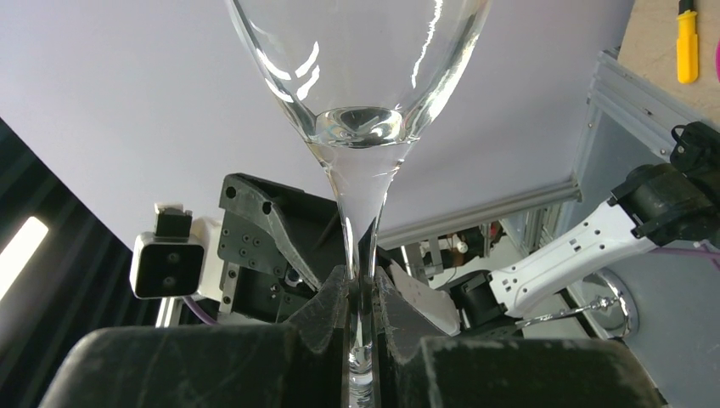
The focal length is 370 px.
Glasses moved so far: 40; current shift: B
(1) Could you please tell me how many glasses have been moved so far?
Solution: So far, 40 glasses have been moved.
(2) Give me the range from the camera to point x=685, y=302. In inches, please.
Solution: 22.6in, roughly.
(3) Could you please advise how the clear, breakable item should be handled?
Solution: Gently, keeping it upright
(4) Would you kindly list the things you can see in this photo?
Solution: I can see a clear glass with some liquid in it, black gripper fingers, a black and white robot arm, a camera-like white device, a yellow-handled tool, metal framing and a bright light.
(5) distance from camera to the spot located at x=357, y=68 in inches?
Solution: Its depth is about 3.1in.
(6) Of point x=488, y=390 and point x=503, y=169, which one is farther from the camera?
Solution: That would be point x=503, y=169.
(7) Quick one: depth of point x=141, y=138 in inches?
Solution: It's 22.4in away.
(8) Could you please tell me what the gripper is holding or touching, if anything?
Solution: The gripper is holding a clear glass by its stem.
